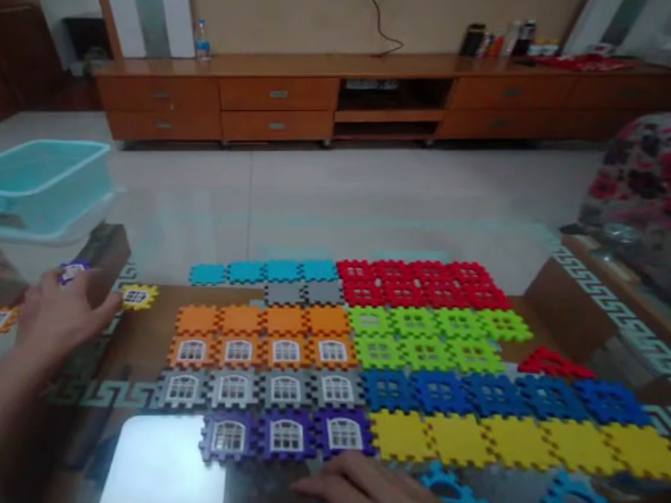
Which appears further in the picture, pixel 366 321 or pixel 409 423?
pixel 366 321

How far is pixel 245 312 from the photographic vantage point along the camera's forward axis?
20.95 inches

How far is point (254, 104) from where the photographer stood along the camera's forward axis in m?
1.687

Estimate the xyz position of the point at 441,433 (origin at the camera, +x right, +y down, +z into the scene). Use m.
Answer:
(0.093, 0.221, 0.445)

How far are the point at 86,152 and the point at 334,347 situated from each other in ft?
1.913

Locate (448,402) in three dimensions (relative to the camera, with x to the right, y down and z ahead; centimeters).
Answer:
(10.8, 19.7, 47.3)

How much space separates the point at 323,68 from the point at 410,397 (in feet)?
6.027

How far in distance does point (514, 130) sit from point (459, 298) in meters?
1.585

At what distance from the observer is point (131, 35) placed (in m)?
1.587

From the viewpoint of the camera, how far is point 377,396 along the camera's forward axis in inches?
18.37

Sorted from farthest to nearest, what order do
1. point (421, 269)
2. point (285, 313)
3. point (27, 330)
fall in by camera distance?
point (421, 269)
point (285, 313)
point (27, 330)

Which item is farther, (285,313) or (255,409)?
(285,313)

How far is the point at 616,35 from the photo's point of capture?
194.4 cm

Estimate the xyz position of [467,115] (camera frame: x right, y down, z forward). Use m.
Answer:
(0.557, -0.771, 1.786)

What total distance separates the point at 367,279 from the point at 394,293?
4.5cm

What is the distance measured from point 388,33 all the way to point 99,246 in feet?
6.211

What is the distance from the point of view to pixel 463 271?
65.4 cm

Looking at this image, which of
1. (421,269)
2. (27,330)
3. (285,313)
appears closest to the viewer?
(27,330)

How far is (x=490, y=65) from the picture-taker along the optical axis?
2191 millimetres

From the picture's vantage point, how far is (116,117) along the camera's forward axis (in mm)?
1619

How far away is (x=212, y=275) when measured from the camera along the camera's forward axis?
1.940 ft

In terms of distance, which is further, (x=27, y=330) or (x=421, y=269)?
(x=421, y=269)

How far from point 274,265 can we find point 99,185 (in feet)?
1.314
